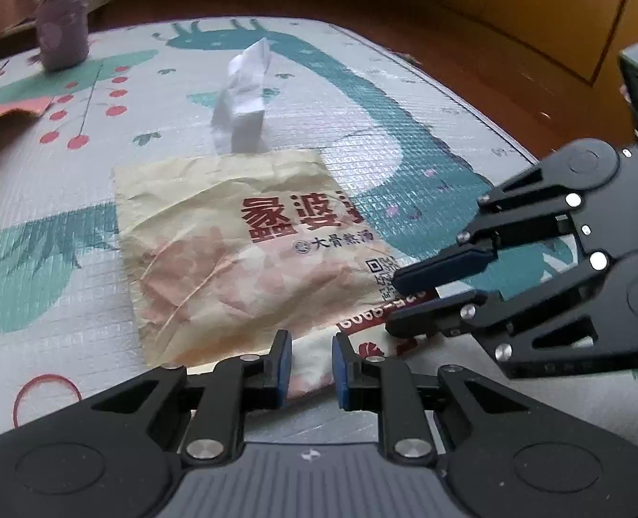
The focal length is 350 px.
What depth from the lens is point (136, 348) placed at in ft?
0.509

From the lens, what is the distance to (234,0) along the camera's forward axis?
857mm

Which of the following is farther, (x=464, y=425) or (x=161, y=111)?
(x=161, y=111)

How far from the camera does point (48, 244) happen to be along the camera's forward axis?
18.2 centimetres

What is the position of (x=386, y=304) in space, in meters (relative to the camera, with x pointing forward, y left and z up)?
(0.192, -0.037, -0.025)

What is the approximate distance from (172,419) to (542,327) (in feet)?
0.413

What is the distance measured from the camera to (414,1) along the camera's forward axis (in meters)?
1.242

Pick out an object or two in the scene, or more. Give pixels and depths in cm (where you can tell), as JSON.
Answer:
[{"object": "red rubber band", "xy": [44, 393]}, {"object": "play mat", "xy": [407, 101], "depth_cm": 42.7}, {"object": "wooden floor", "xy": [478, 80], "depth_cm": 63.5}, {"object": "purple bottle", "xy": [61, 24], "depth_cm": 33.6}, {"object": "shopping bag", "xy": [236, 247], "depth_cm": 18.5}]

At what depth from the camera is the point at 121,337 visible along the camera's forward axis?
6.19 inches

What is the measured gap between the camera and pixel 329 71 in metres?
0.459

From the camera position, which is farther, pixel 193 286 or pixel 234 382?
pixel 193 286

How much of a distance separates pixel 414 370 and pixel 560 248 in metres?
0.215

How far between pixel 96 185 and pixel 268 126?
0.541ft

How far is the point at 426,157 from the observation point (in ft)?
1.080

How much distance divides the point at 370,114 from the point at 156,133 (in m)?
0.228

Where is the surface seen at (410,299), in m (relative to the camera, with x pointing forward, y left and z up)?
(0.195, -0.051, -0.023)

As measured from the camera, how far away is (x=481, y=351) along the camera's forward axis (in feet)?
0.628

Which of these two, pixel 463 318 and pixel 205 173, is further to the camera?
pixel 205 173
